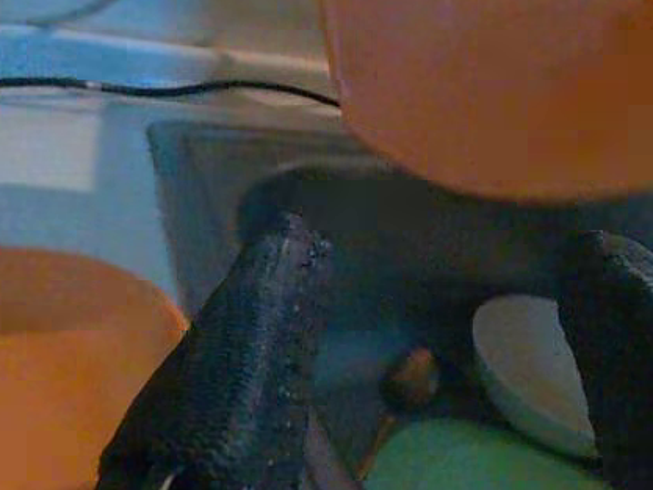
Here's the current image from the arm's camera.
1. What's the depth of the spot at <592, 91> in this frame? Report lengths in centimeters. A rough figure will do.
28 centimeters
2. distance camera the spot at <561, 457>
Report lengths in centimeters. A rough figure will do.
46 centimeters
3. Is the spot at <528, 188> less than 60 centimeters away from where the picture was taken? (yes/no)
yes
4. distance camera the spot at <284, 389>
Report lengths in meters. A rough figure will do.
0.07 meters
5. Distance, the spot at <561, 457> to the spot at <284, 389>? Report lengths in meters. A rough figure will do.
0.45 meters
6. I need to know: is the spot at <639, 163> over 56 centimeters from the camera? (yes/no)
no
